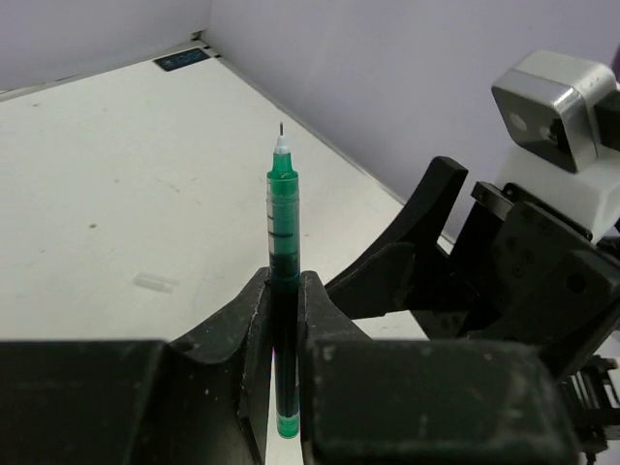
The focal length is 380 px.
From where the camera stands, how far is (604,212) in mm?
155

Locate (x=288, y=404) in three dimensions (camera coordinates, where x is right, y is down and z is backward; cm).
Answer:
(-0.6, 6.5, -14.6)

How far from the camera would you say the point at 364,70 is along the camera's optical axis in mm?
622

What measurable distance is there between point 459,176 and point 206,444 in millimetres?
182

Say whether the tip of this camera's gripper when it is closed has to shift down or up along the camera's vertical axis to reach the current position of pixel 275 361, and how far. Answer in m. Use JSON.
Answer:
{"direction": "down", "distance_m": 0.029}

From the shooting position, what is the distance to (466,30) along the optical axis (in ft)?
1.705

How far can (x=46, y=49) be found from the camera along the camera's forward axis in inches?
20.68

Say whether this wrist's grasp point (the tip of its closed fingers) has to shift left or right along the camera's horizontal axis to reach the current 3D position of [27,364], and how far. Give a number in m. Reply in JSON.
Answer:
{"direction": "left", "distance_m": 0.019}

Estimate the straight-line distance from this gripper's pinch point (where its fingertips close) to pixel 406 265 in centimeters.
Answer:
9.8

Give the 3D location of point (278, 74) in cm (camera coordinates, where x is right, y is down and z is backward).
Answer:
(-4.5, -30.5, -71.4)

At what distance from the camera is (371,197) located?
0.637m

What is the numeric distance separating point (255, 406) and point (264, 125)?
0.597m

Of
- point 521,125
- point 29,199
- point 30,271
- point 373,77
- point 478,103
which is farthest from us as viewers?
point 373,77

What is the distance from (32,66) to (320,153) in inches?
17.19

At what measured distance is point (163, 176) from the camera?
503 millimetres

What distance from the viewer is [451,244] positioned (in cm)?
64.7

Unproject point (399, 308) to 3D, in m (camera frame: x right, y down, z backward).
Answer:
(0.062, 0.046, -0.242)

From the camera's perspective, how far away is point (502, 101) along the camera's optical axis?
0.558 feet

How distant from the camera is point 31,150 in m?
0.454

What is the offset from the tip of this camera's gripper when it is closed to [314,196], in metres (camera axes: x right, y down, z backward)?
(0.023, -0.078, -0.439)

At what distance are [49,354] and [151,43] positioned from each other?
75.1cm

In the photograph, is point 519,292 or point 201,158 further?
point 201,158

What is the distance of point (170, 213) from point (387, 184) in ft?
1.340

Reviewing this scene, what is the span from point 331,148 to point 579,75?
0.548 meters

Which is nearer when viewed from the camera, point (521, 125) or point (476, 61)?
point (521, 125)

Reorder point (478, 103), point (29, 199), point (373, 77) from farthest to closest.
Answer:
point (373, 77) > point (478, 103) > point (29, 199)

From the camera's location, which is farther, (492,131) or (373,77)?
(373,77)
